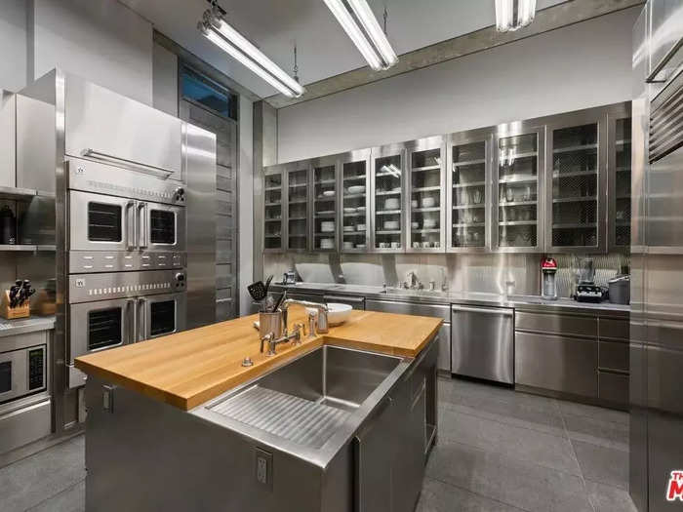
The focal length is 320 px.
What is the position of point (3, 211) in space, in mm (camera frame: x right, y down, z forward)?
(-2495, -331, 2379)

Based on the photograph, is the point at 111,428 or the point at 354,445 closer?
the point at 354,445

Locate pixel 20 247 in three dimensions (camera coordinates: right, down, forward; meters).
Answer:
(-2.19, -0.06, 2.21)

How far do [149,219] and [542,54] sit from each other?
423 centimetres

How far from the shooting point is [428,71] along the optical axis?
3992mm

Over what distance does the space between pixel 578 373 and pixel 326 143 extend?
4.02 meters

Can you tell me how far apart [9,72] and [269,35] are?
224cm

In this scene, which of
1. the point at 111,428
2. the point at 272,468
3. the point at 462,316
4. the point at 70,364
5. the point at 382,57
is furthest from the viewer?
the point at 462,316

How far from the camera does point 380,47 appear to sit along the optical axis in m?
2.56

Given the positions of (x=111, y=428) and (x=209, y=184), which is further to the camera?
(x=209, y=184)

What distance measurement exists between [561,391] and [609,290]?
1.02 metres

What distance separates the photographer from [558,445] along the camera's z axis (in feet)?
7.28

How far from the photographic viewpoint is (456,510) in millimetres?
1668

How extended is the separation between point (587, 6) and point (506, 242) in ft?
7.58

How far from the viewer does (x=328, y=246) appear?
172 inches

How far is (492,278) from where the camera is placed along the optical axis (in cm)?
362

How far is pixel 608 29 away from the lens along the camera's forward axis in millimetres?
3139

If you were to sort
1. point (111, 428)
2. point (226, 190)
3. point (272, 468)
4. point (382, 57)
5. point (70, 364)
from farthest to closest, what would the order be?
point (226, 190), point (382, 57), point (70, 364), point (111, 428), point (272, 468)

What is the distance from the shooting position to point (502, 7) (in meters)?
2.19

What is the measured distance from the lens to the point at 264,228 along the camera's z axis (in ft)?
16.3

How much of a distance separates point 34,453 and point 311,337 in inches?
83.9

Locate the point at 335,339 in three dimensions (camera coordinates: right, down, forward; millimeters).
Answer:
(-33, 435, 1671)
